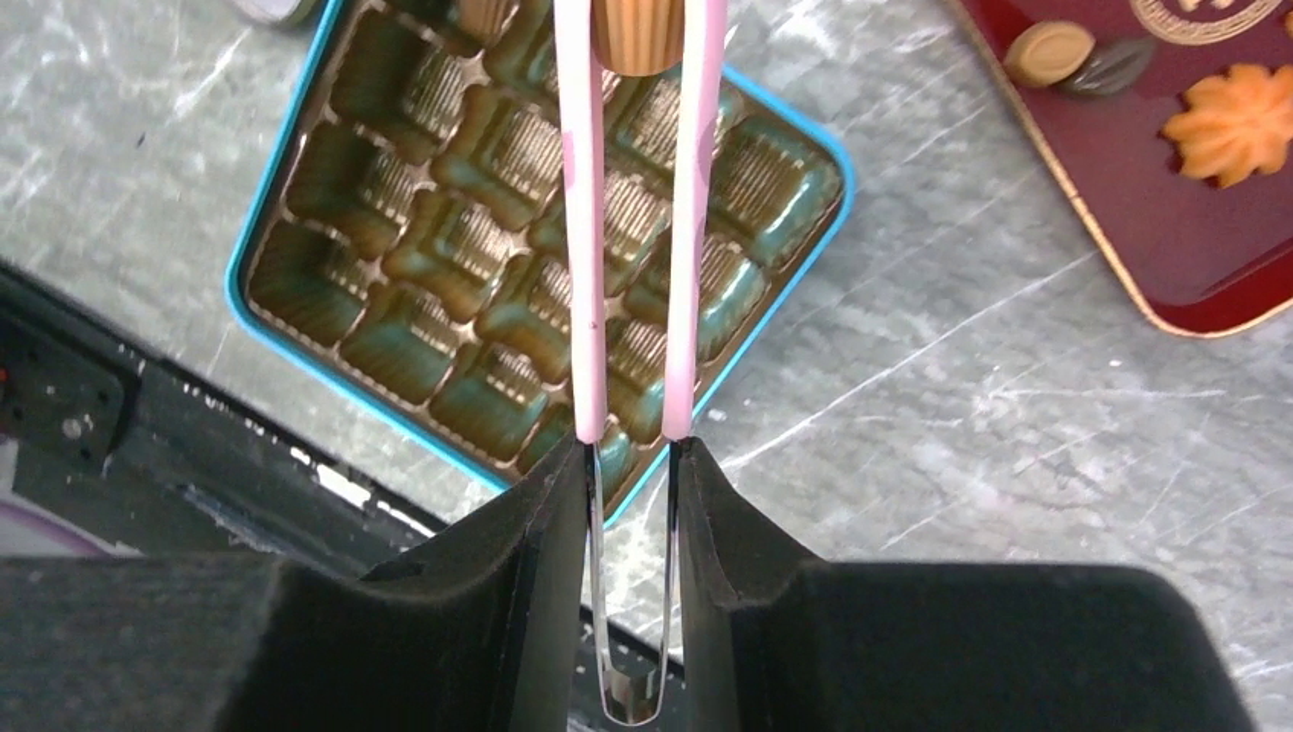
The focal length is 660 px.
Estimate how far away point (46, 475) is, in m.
0.370
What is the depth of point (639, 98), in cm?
26.3
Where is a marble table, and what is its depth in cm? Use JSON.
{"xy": [976, 397], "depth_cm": 29.3}
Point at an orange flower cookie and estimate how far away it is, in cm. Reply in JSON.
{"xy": [1232, 124], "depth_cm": 23.5}
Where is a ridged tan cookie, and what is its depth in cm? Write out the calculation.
Location: (638, 31)
Edges: (593, 38), (682, 38)
Size in the image = 682 - 593 = 89 px
Physical size ≈ 1.4 cm
Depth = focal length * physical size / size in the image = 660 * 1.4 / 89 = 10.4 cm
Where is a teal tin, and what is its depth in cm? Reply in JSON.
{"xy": [291, 183], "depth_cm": 24.8}
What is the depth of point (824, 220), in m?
0.229
